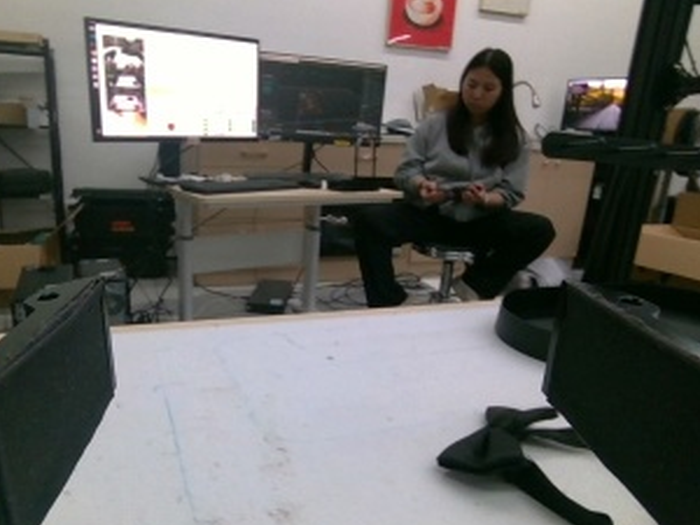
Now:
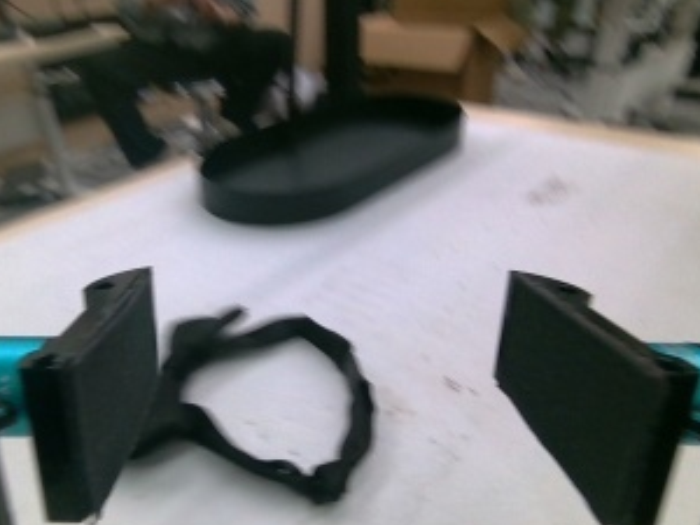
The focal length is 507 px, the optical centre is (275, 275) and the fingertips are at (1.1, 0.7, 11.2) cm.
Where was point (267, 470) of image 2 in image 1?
[585, 521]
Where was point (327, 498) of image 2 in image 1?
out of view
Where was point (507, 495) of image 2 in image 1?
out of view
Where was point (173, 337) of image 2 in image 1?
[487, 414]
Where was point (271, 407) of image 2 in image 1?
[580, 487]
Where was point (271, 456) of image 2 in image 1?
[598, 509]
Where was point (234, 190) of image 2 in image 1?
[534, 326]
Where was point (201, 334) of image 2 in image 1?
[518, 418]
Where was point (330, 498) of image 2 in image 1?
out of view
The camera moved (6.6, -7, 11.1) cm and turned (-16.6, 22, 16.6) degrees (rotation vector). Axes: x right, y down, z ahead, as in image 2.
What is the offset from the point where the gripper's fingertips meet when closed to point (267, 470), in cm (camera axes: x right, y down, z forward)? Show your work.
Match in image 1: (585, 521)
Lens distortion: small
With the camera's turn undone = (585, 521) rotated by (16.6, -22, -16.6) degrees = (375, 285)
Shift in y = 285 − 470 = -185 px
Pixels from centre = 285 − 275 = 10 px
Depth = (focal length × move down − pixels from centre × move ahead) ÷ shift = (507 × (-7) − 10 × 11.1) ÷ (-185) = (-3549 − 111) ÷ (-185) = -3660 ÷ (-185) = 19.8 cm
Right of the camera = (x − centre x) × depth ÷ focal length = (267 − 275) × 19.8 ÷ 507 = -0.3 cm
Down from the camera = (y − centre y) × depth ÷ focal length = (470 − 275) × 19.8 ÷ 507 = 7.6 cm
From the fingertips = (right, down, depth) − fingertips = (-0.3, 7.6, 19.8) − (1.1, 0.7, 11.2) = (-1.4, 6.9, 8.6) cm
Is that point where the fingertips would close? no
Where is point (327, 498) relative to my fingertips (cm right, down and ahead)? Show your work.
Match in image 1: out of view, so can't triangulate
Depth by eye ≈ 18.2 cm
Right of the camera = (x − centre x) × depth ÷ focal length = (327 − 275) × 18.2 ÷ 507 = 1.9 cm
Down from the camera = (y − centre y) × depth ÷ focal length = (498 − 275) × 18.2 ÷ 507 = 8.0 cm
From the fingertips = (right, down, depth) − fingertips = (1.9, 8.0, 18.2) − (1.1, 0.7, 11.2) = (0.8, 7.3, 7.0) cm
Is that point where the fingertips would close? no
